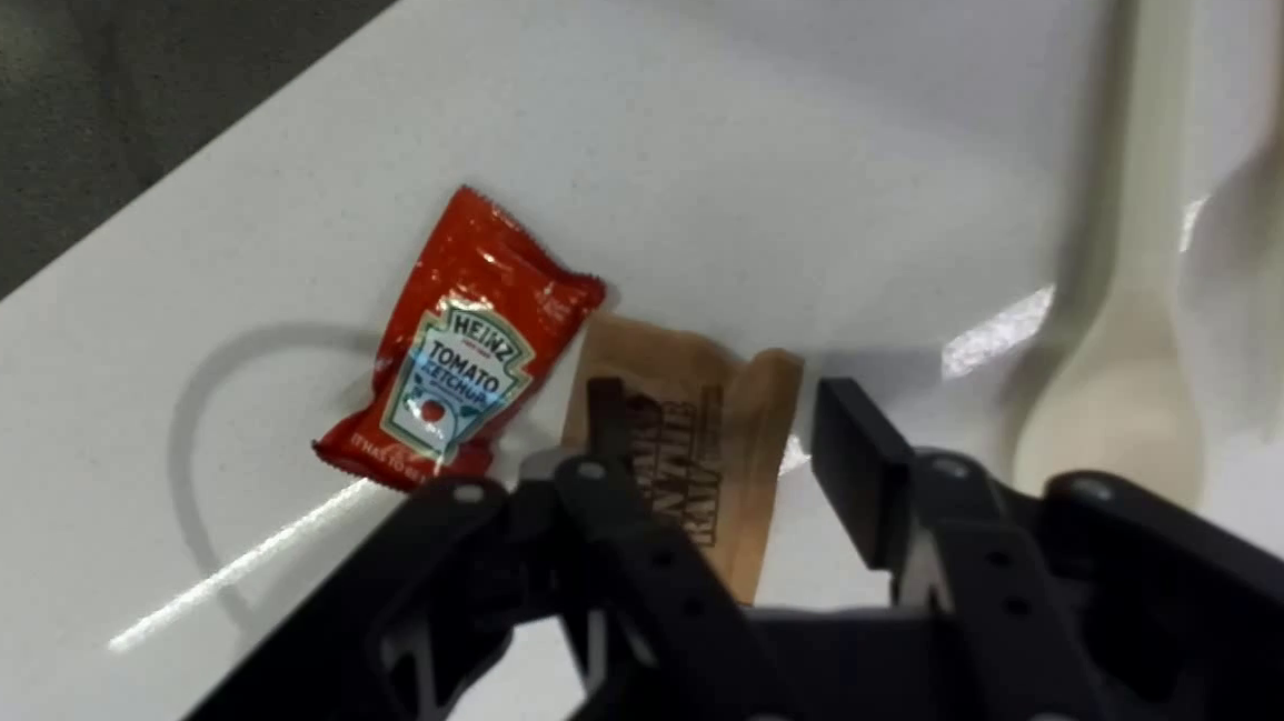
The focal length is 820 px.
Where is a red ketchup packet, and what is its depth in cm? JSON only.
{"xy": [496, 306], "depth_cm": 18.1}
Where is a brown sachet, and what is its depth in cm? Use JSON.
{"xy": [708, 400], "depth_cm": 18.2}
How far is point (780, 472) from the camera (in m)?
0.189
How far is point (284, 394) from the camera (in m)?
0.198
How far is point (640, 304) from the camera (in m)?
0.185
